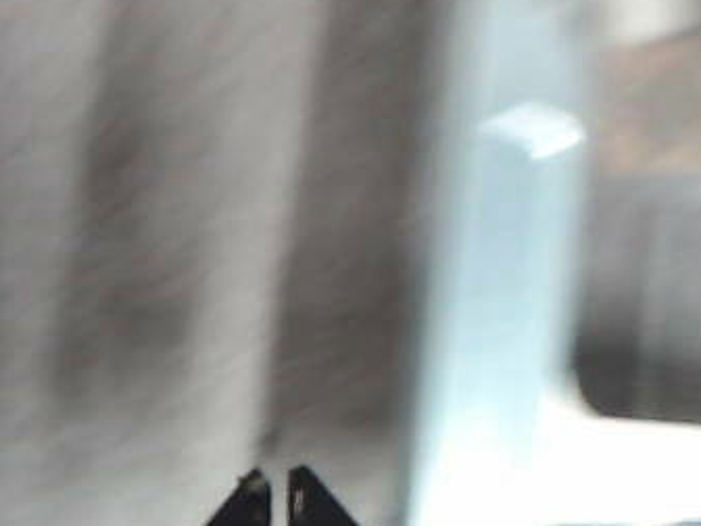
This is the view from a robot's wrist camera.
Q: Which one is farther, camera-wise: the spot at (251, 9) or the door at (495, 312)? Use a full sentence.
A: In this photo, of the spot at (251, 9) and the door at (495, 312), the more distant one is the spot at (251, 9).
